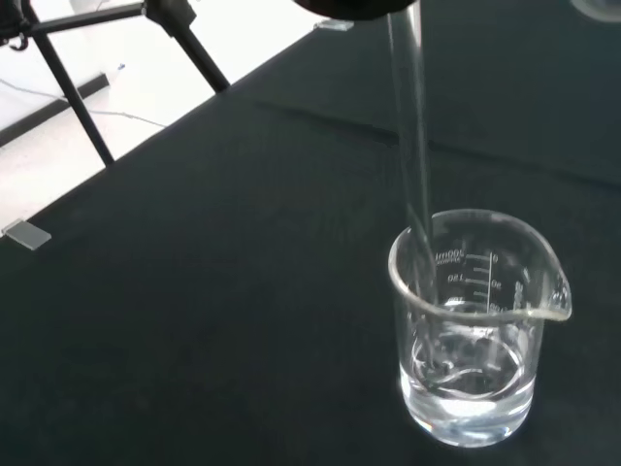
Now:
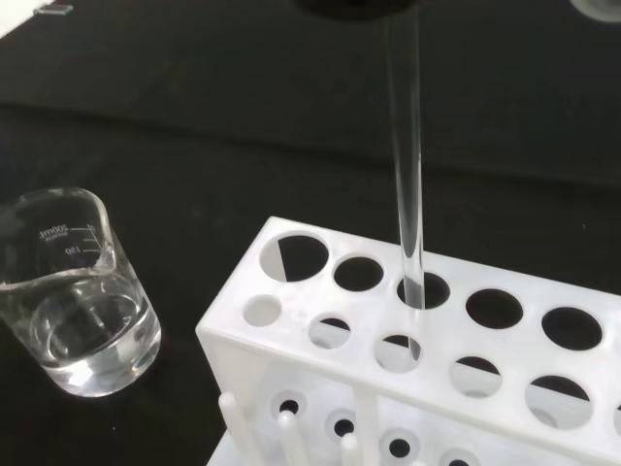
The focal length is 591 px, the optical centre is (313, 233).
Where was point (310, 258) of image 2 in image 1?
out of view
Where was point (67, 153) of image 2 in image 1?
[373, 169]
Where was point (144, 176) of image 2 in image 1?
[462, 202]
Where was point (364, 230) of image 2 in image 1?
out of view
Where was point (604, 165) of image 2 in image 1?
out of view
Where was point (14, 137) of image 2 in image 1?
[315, 146]
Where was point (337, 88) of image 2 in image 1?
out of view
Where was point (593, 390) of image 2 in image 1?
out of view
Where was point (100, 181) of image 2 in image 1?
[414, 202]
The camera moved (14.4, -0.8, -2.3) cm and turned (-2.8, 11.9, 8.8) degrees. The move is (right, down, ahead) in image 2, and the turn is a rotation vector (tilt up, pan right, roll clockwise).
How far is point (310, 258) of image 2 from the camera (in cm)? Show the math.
In image 1: out of view, so can't triangulate
Estimated depth ≈ 38.5 cm
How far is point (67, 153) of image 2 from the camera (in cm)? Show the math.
In image 1: (373, 169)
Lens distortion: small
Corrected for the turn = (373, 169) rotated by (2.8, -11.9, -8.8) degrees = (237, 140)
Disparity in x = 237 - 67 = 170 px
Pixels from centre = 237 - 313 = -76 px
Depth = (focal length * move right - pixels from centre * move ahead) / disparity = (591 * 14.4 - (-76) * (-2.3)) / 170 = (8510.4 - 174.8) / 170 = 8335.6 / 170 = 49.0 cm
